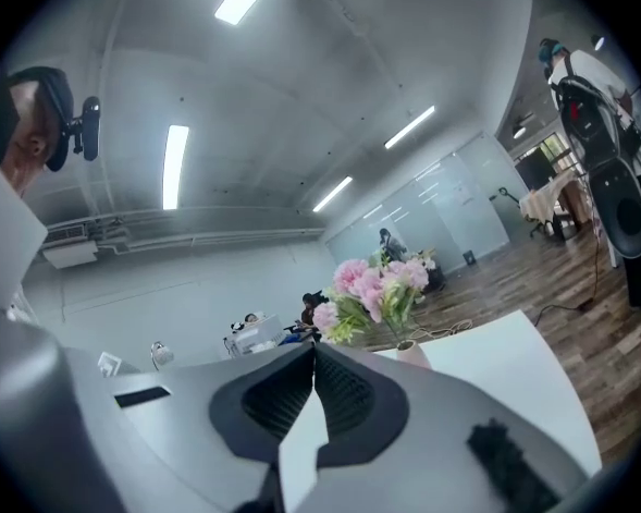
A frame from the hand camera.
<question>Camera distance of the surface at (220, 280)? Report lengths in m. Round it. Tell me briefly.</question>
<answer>From the lens, the surface at (220, 280) is about 3.1 m away.</answer>
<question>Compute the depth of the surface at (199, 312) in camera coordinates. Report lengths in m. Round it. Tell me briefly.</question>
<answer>Seen from the camera, the surface at (199, 312) lies at a depth of 2.6 m.</answer>
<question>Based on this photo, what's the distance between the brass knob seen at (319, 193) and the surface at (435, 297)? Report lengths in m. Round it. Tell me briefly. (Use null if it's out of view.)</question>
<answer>null</answer>
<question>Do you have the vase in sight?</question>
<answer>yes</answer>
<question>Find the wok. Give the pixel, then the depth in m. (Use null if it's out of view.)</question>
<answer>null</answer>
